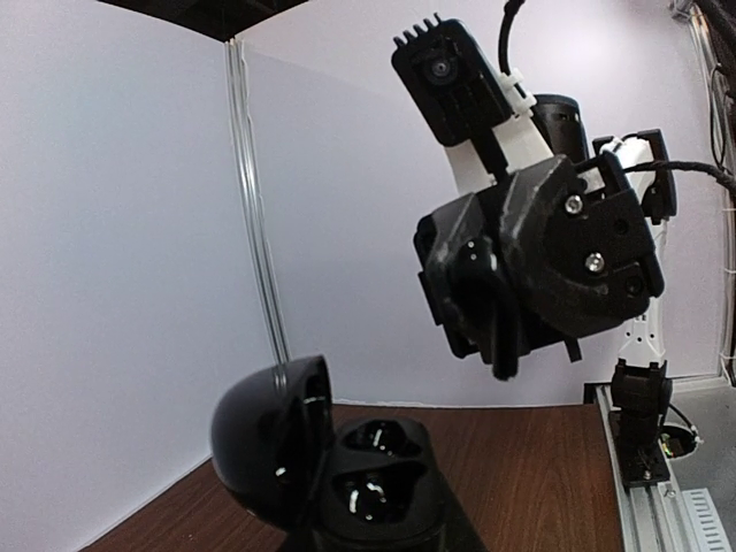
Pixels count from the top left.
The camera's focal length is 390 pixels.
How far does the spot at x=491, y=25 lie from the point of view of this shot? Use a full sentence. Along the camera's viewing axis, the spot at x=491, y=25 is 61.6 cm out.
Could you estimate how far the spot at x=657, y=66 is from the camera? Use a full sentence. As far as I can tell, the spot at x=657, y=66 is 50.5 cm from the camera.
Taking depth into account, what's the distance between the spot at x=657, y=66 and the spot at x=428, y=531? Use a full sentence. The vector from the spot at x=657, y=66 to the spot at x=428, y=531 has a length of 81.3 cm.
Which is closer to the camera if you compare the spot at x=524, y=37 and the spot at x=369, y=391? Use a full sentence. Comparing the spot at x=524, y=37 with the spot at x=369, y=391, the nearer to the camera is the spot at x=524, y=37.
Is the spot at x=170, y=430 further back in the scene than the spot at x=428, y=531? yes
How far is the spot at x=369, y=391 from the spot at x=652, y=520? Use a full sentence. Going straight from the spot at x=369, y=391 to the spot at x=652, y=520 covers 67.2 cm.
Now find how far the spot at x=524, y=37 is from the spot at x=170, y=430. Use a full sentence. The distance from the spot at x=170, y=430 to the spot at x=524, y=37 is 100.7 cm.
